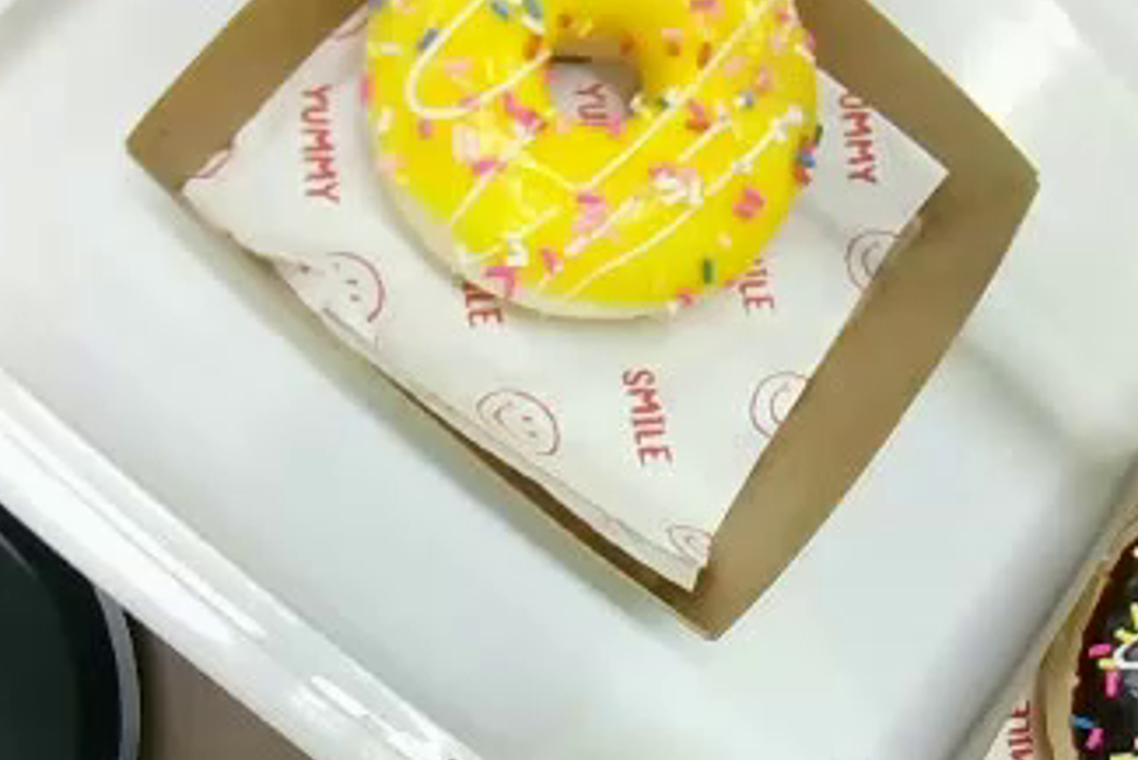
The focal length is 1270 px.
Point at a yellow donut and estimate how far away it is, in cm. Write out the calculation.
Position in the image: (628, 215)
Opposite edges: (365, 92), (814, 92)
Span in pixels = 814 - 365 = 449 px
True span: about 8.9 cm
Distance from the camera = focal length * true span / span in pixels = 1270 * 8.9 / 449 = 25.2 cm
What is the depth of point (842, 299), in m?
0.275
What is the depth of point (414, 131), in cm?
23.1
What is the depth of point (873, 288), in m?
0.273
